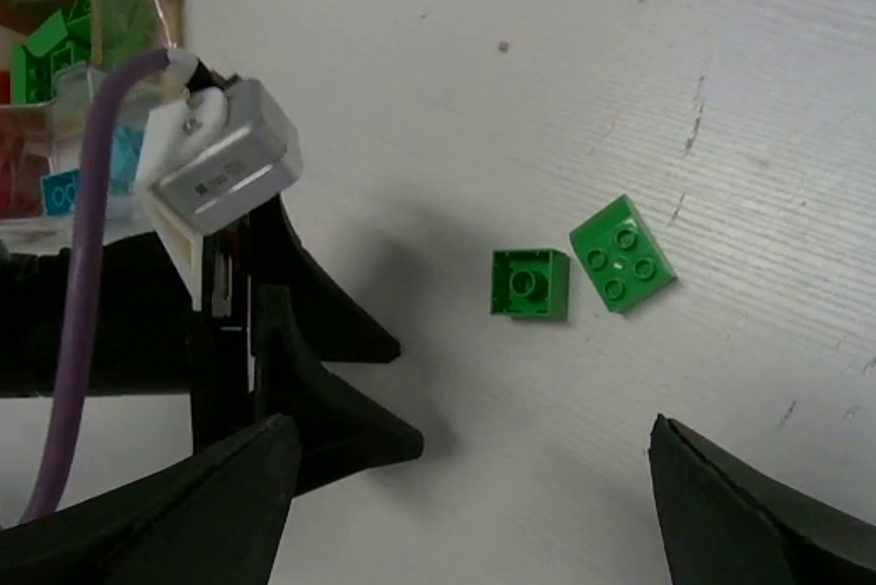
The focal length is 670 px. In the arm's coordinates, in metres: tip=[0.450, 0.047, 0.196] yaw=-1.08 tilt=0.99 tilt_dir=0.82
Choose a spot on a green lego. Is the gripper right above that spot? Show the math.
Green lego: pixel (620, 255)
Where the gripper would land: (656, 404)
Offset right in the image ≈ -0.011 m
Offset up in the image ≈ 0.067 m
Image right, in the arm's axes = (cos(yaw), sin(yaw)) = (cos(-1.08), sin(-1.08)) = (0.471, -0.882)
Image up, in the arm's axes = (-sin(yaw), cos(yaw)) = (0.882, 0.471)
Move = offset right × image right + offset up × image up = -0.011 × (0.471, -0.882) + 0.067 × (0.882, 0.471) = (0.054, 0.041) m
New position = tip + move = (0.450, 0.047) + (0.054, 0.041) = (0.504, 0.088) m
Distance to move = √(0.054² + 0.041²) = 0.068 m
Lined up (within 0.02 m)? 0.068 ≥ 0.02, so no
